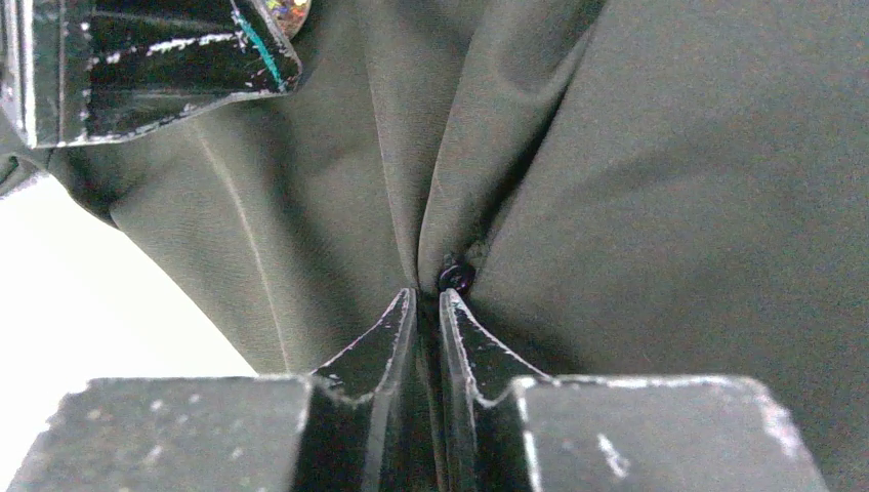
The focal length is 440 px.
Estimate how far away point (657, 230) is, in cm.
13.5
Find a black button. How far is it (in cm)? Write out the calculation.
Pixel: (457, 277)
Edge pixels: (439, 276), (474, 279)
Size in the image = √((474 − 439)² + (279 − 276)²) = 35 px
Physical size ≈ 1.2 cm
Distance from the camera = focal length × physical size ÷ size in the image = 440 × 1.2 ÷ 35 = 15.1 cm
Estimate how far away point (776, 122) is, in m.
0.13
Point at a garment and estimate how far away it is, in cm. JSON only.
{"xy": [611, 149], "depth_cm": 13.6}
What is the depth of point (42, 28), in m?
0.08
